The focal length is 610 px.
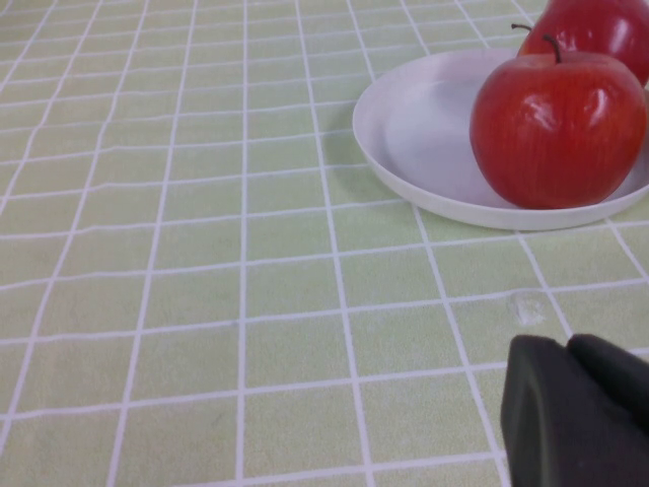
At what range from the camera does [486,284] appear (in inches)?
11.61

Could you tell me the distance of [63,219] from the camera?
356mm

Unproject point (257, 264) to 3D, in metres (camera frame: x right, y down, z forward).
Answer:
(-0.033, 0.007, 0.316)

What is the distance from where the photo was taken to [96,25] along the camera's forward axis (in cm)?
57.4

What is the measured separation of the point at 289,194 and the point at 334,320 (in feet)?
0.34

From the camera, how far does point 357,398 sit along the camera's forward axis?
0.828ft

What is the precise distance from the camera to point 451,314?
28.3 centimetres

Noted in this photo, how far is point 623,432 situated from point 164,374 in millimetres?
221

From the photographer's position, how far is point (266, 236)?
0.33 metres

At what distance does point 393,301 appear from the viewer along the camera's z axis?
29.1 centimetres

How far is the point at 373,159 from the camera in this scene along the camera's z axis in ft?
1.12

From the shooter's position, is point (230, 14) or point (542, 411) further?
point (230, 14)

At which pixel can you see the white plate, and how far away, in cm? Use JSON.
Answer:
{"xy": [425, 132], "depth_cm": 39.6}

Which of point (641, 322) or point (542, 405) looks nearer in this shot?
point (542, 405)

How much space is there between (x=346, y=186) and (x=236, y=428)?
0.17 meters

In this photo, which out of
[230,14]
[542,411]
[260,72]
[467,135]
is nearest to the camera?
[542,411]

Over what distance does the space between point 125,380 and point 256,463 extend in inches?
2.87

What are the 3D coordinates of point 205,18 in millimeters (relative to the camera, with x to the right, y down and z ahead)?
(-106, -215, 569)
